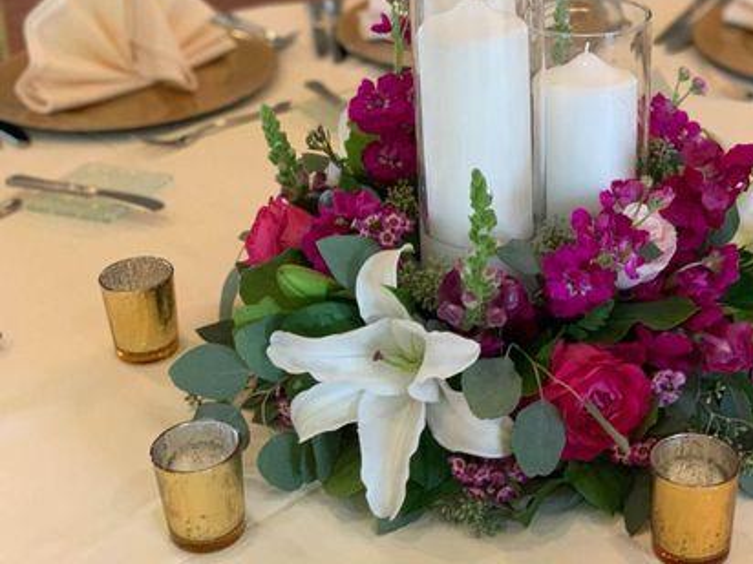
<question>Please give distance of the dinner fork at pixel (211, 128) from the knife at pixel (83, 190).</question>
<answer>roughly 0.7 ft</answer>
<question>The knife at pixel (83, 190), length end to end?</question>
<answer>roughly 0.5 ft</answer>
